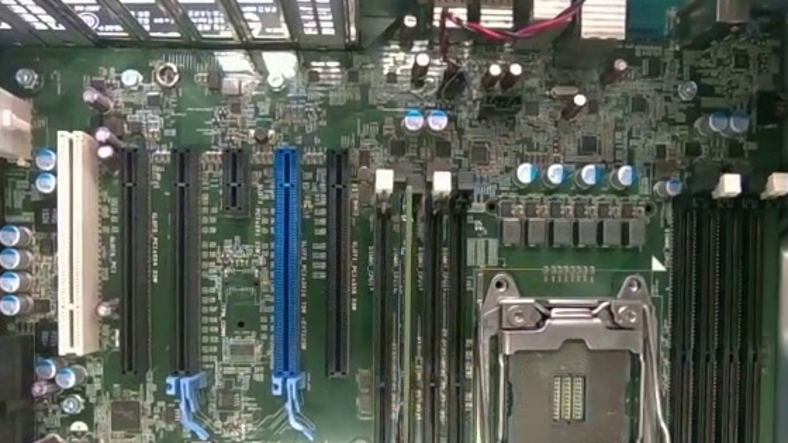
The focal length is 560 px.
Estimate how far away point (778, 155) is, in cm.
23.3
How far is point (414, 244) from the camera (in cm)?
22.6
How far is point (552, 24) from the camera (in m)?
0.200
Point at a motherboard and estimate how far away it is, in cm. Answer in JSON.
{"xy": [306, 266], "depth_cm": 22.7}
